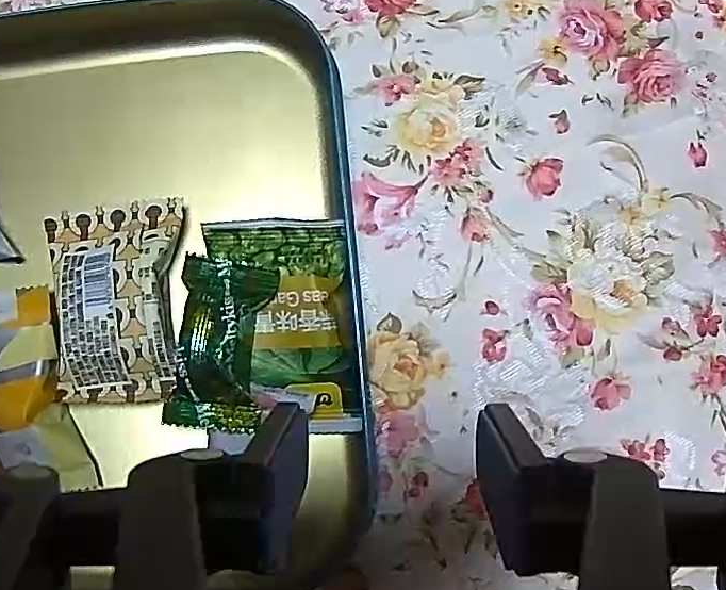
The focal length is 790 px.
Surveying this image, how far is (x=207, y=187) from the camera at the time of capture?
278 mm

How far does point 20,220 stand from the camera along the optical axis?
0.277 metres

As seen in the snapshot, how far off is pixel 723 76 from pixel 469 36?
105mm

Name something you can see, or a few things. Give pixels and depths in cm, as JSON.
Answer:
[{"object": "cloth", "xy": [697, 189], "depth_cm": 27.9}]

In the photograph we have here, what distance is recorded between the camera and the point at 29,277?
0.274 meters

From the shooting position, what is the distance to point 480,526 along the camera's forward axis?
26.0cm

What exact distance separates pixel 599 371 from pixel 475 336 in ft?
0.151

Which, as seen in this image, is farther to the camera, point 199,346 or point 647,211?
point 647,211

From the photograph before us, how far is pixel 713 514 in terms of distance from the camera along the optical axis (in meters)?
0.084

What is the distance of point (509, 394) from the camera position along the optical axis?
10.56 inches

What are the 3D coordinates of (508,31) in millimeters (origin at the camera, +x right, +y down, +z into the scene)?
(56, -101, 290)

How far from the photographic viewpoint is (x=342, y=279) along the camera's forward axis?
262mm

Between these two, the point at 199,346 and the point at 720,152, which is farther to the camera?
the point at 720,152

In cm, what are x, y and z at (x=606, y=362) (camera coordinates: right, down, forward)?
(8.5, 2.5, 26.9)

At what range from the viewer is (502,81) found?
0.286 meters

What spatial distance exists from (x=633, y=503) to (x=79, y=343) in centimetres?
21.2

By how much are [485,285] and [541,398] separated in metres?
0.044
